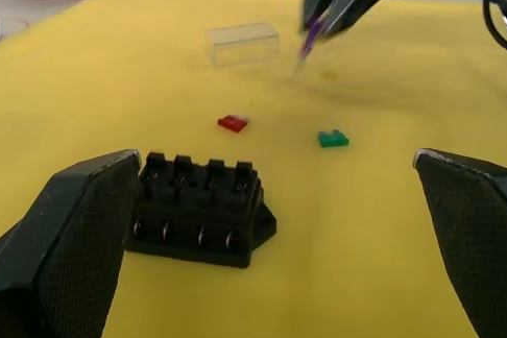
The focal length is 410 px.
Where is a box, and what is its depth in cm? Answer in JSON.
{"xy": [199, 210], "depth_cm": 19.6}
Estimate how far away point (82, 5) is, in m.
0.548
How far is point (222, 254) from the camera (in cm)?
19.2
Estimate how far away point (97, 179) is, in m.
0.077
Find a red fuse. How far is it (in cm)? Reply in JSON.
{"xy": [234, 124], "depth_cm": 28.9}
